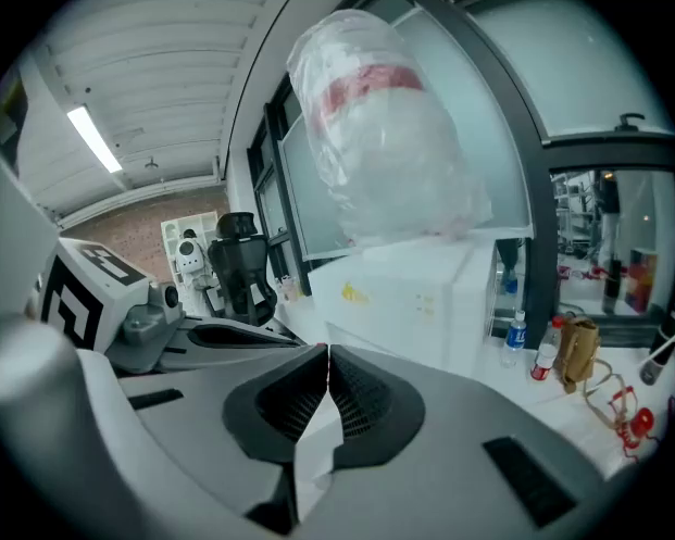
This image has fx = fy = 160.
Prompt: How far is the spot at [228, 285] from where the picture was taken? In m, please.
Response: I'd estimate 1.056 m.

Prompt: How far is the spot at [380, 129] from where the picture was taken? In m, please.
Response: I'd estimate 0.166 m.

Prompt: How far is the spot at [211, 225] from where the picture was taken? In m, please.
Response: I'd estimate 2.457 m.

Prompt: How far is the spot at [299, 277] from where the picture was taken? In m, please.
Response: I'd estimate 1.641 m.

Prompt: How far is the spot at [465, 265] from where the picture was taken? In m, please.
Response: I'd estimate 0.141 m.

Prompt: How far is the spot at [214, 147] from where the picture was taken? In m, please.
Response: I'd estimate 1.963 m.

